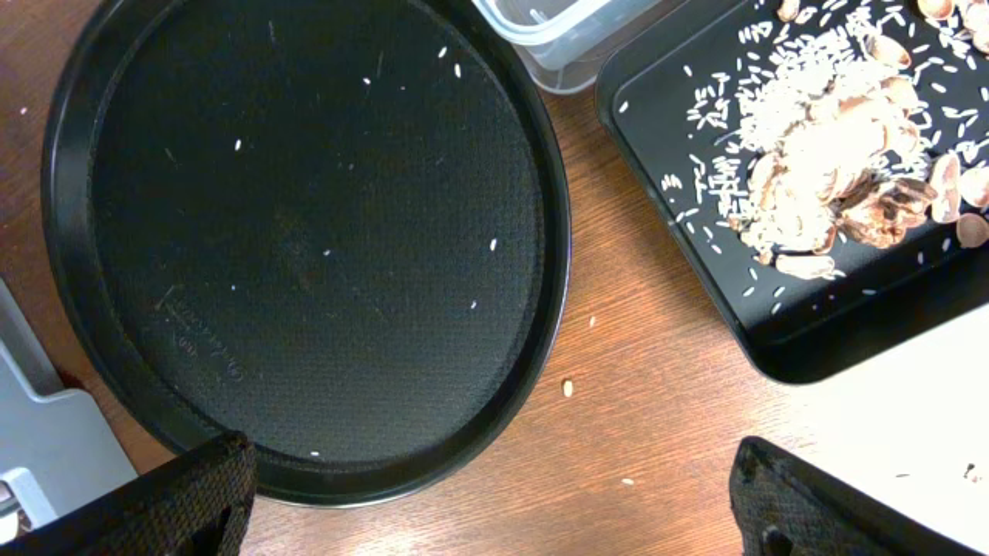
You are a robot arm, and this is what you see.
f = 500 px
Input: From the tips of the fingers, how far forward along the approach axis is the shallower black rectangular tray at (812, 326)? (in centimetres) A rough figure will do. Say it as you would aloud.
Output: Sixteen centimetres.
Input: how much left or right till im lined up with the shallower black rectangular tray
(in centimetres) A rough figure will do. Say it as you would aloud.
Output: Right by seventeen centimetres.
